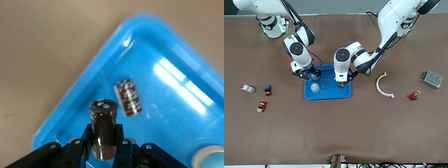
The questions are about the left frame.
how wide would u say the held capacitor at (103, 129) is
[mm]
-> 24 millimetres
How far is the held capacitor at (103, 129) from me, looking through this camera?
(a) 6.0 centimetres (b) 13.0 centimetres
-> b
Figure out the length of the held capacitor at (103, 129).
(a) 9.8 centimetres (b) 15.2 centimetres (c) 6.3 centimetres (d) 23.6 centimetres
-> c
